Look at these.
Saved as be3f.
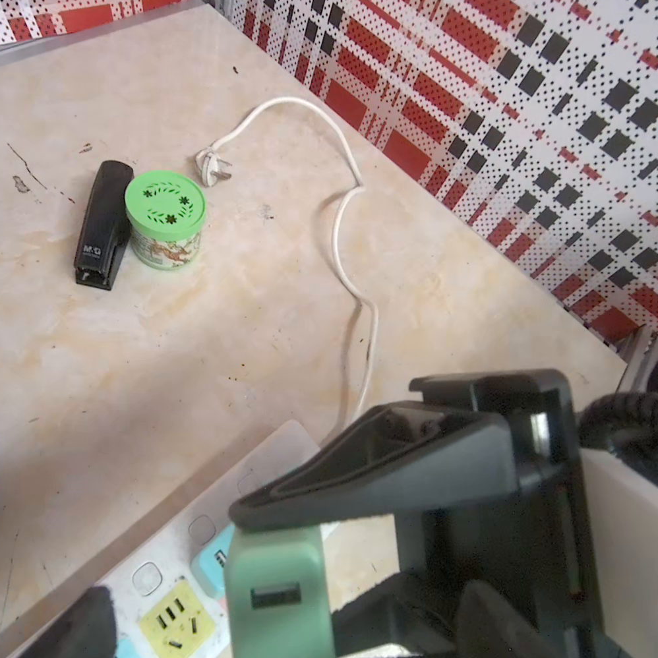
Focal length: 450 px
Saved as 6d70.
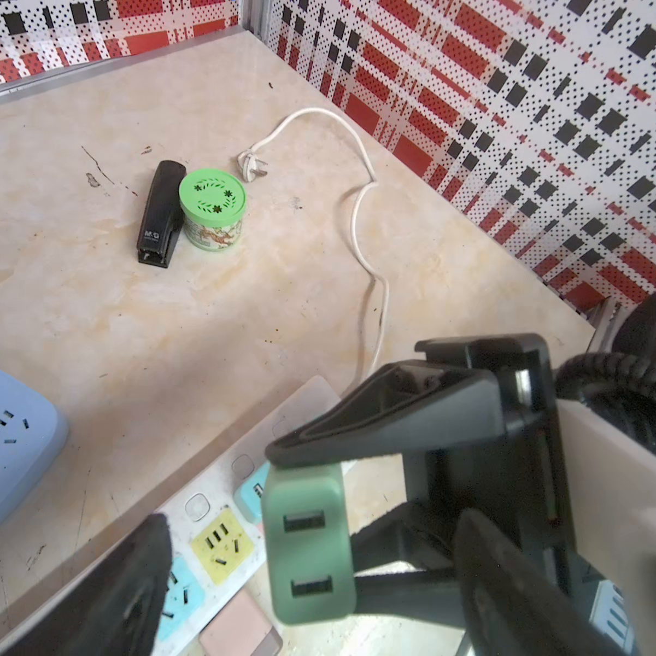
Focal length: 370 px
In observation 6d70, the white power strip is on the left.
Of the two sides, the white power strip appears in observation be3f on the left.
